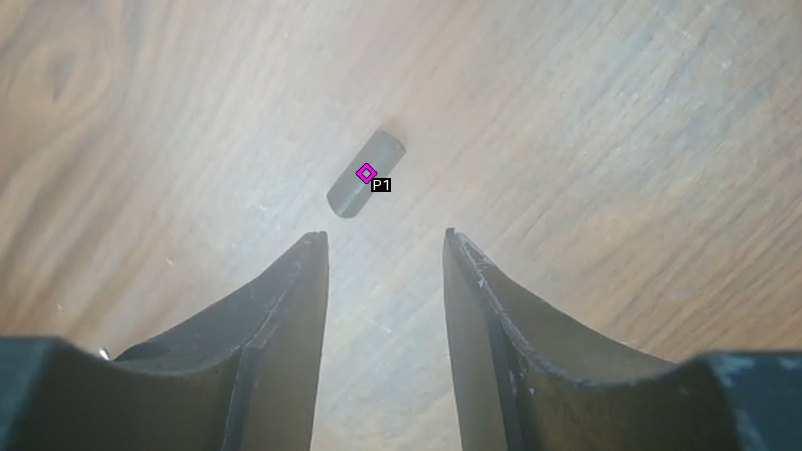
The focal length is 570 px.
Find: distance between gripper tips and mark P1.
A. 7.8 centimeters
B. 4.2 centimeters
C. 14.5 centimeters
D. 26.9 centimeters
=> B
